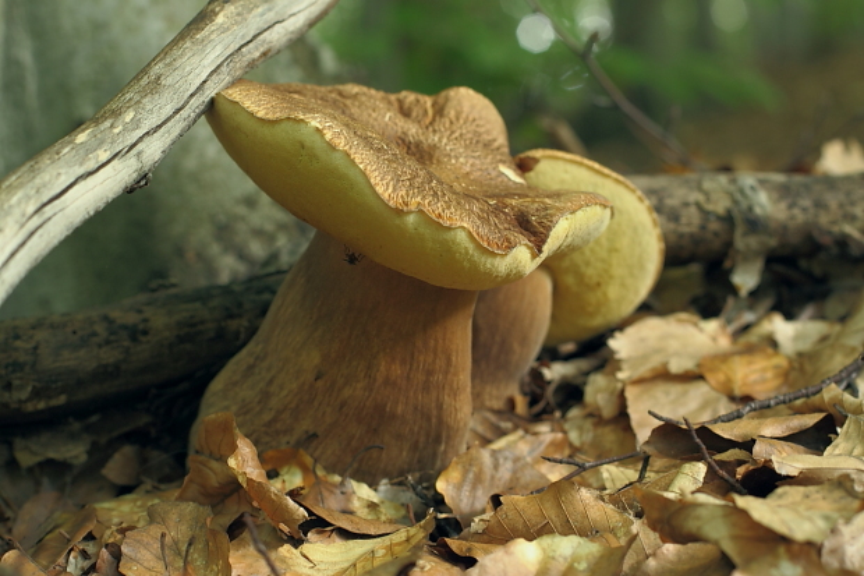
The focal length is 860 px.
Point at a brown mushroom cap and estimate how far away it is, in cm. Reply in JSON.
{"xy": [403, 179], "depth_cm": 28.9}
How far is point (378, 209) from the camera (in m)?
0.282
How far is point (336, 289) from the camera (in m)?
0.351
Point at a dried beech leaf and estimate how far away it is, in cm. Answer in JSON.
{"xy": [555, 516], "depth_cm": 29.8}
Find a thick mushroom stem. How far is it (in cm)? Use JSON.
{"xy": [354, 368], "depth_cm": 34.9}
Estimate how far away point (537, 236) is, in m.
0.305
